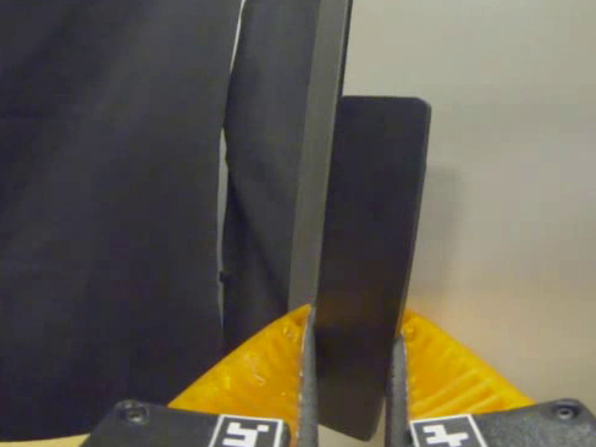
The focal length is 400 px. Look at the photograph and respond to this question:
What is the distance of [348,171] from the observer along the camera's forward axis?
0.374ft

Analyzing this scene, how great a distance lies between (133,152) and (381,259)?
787 mm

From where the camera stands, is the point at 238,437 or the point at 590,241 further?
the point at 590,241

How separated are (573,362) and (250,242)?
0.875 metres

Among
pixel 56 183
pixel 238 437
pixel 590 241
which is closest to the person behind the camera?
pixel 238 437

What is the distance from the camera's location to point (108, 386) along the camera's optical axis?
2.668ft

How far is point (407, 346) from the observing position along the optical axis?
0.362 feet

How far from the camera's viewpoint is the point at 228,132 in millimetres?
919

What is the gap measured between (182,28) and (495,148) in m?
0.880

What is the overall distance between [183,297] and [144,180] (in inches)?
13.08

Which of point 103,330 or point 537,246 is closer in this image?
point 537,246

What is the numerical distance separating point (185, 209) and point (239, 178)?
158 millimetres

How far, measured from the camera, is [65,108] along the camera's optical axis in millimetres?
731

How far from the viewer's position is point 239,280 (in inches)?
39.37

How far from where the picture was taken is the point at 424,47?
0.131 metres

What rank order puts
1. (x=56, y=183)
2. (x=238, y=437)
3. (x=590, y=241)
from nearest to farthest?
(x=238, y=437) < (x=590, y=241) < (x=56, y=183)

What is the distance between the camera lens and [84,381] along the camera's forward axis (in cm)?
79.8

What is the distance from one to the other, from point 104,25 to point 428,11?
0.852 metres

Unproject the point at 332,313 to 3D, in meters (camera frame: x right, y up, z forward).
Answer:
(0.011, -0.033, 0.125)

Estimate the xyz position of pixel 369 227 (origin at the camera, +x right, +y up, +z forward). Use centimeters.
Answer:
(2.1, -0.2, 11.3)

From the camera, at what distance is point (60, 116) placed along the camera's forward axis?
0.736 meters

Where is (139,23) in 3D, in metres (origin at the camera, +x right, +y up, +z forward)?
(-0.377, 0.486, 0.725)

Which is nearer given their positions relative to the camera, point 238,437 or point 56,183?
point 238,437
